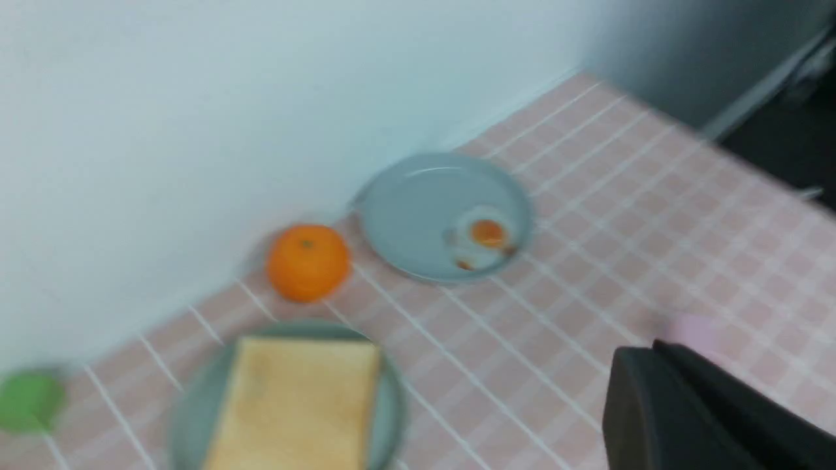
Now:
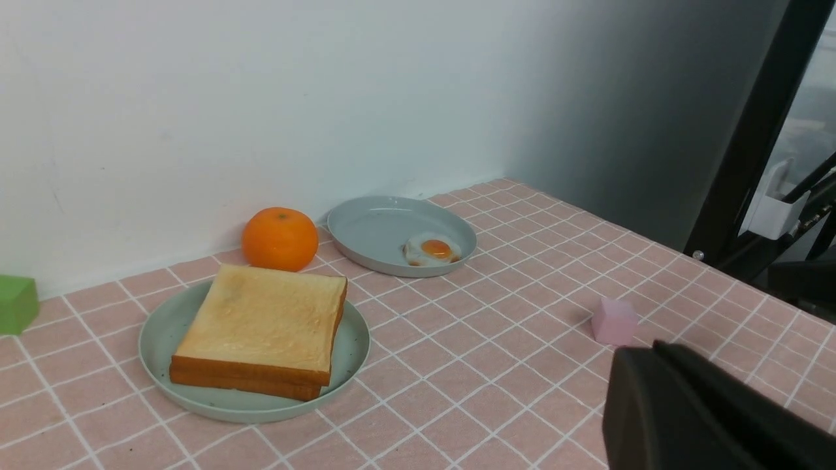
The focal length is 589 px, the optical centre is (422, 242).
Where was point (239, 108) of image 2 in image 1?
[234, 135]
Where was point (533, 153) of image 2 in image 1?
[610, 50]
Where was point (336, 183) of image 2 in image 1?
[366, 166]
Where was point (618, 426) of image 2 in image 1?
on the gripper
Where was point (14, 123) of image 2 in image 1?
out of view
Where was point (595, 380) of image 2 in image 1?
hidden
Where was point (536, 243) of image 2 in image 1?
[605, 197]
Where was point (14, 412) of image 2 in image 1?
out of view
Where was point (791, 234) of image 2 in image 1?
out of view
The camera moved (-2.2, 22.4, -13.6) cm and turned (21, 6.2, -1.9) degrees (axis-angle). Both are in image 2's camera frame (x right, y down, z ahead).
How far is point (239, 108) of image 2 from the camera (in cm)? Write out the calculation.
Match in image 1: (234, 135)
Lens distortion: small
With the camera's turn undone = (234, 135) rotated by (-21, -6.2, 1.9) degrees = (161, 346)
Shift in y = 346 - 108 = 238 px
Pixels from centre = 346 - 242 = 104 px
Depth = (focal length * move down - pixels from centre * move ahead) / shift = (589 * 22.4 - 104 * (-13.6)) / 238 = (13193.6 - (-1414.4)) / 238 = 14608 / 238 = 61.4 cm
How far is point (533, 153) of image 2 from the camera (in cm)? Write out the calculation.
Match in image 1: (610, 50)
Lens distortion: small
With the camera's turn undone = (610, 50) rotated by (-21, -6.2, 1.9) degrees = (537, 279)
Shift in y = 279 - 153 = 126 px
Pixels from centre = 279 - 242 = 37 px
Depth = (focal length * move down - pixels from centre * move ahead) / shift = (589 * 22.4 - 37 * (-13.6)) / 126 = (13193.6 - (-503.2)) / 126 = 13696.8 / 126 = 108.7 cm
